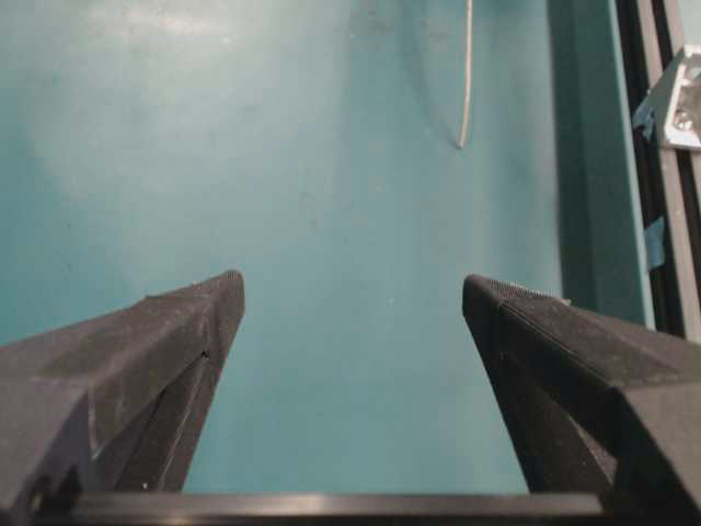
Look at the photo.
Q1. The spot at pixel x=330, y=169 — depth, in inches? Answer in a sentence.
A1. The depth of the spot at pixel x=330, y=169 is 11.6 in.

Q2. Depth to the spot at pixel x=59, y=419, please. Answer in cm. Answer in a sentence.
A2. The spot at pixel x=59, y=419 lies at roughly 8.8 cm from the camera.

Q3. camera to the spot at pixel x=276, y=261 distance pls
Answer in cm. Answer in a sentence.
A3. From where the picture was taken, the spot at pixel x=276, y=261 is about 27.3 cm away.

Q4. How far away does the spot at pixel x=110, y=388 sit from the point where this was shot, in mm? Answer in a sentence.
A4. From the lens, the spot at pixel x=110, y=388 is about 91 mm away.

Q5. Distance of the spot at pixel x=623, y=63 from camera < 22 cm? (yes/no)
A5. No

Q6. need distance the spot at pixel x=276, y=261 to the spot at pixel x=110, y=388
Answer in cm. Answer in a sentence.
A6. Measured in 3D, the distance from the spot at pixel x=276, y=261 to the spot at pixel x=110, y=388 is 18.3 cm.

